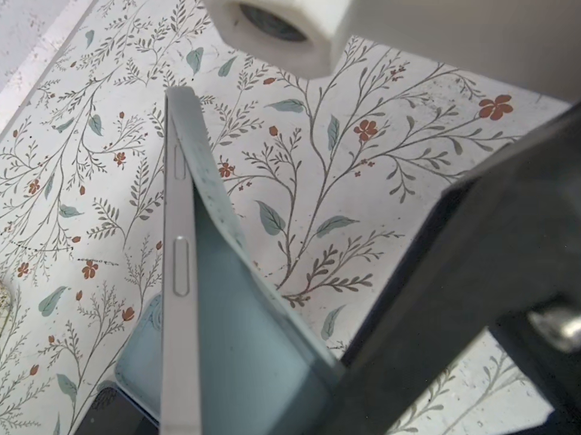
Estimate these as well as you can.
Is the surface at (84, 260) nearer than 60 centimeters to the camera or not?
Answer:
yes
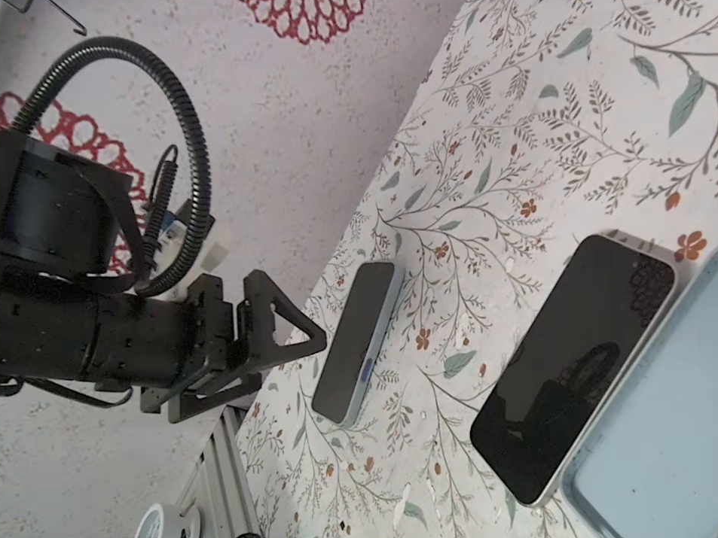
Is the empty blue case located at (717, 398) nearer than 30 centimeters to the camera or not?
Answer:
yes
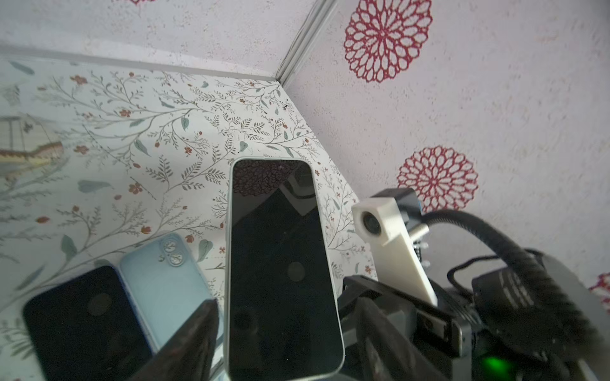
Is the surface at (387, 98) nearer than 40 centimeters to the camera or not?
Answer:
no
